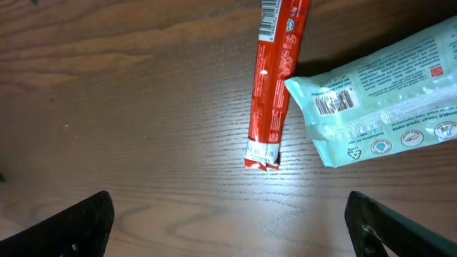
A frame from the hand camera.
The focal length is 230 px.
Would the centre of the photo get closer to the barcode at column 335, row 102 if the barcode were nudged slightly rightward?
no
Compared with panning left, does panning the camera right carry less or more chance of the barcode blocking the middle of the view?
more
